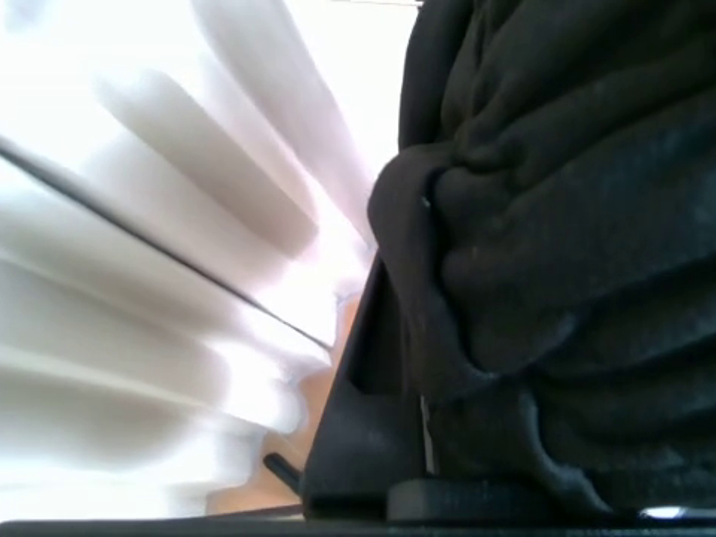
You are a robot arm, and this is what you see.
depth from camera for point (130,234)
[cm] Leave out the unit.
75.4
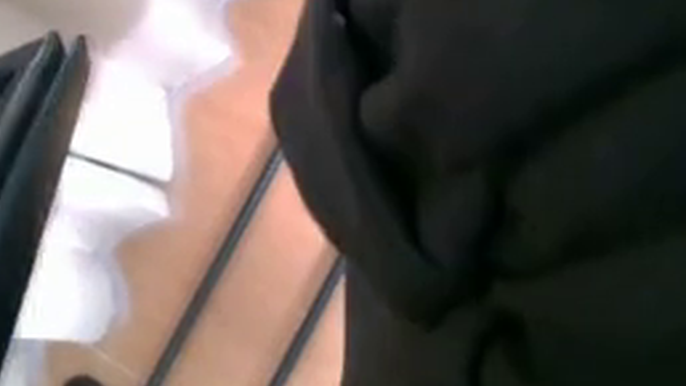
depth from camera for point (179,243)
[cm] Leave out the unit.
138.8
